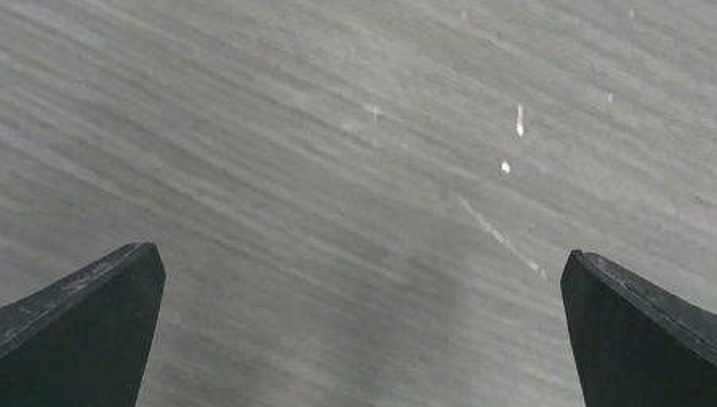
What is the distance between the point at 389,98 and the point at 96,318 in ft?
0.43

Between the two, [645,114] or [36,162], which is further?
[645,114]

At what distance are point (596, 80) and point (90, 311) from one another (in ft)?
0.62

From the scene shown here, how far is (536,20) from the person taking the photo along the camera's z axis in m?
0.24

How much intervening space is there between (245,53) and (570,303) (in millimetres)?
128

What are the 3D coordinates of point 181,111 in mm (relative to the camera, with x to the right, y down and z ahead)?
(-53, -28, 209)

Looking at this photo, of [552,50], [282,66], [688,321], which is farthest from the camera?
[552,50]

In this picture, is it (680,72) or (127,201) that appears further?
(680,72)

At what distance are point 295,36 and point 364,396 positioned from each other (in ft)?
0.37

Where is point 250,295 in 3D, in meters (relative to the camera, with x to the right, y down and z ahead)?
(-0.031, 0.026, 0.201)

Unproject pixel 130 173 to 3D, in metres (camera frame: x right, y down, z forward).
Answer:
(-0.066, -0.009, 0.202)

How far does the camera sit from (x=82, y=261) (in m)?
0.19

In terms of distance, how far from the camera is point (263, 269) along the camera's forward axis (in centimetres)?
20.3

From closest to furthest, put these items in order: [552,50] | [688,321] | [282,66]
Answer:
[688,321], [282,66], [552,50]

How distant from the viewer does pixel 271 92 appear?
8.48 inches

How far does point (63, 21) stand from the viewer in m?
0.21

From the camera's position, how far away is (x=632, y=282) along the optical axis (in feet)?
0.39

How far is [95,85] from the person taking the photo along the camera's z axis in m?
0.20

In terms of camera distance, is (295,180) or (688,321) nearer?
(688,321)

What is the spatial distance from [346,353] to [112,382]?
90mm

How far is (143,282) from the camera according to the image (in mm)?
139

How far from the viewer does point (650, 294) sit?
0.11 m

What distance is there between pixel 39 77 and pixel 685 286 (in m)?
0.21
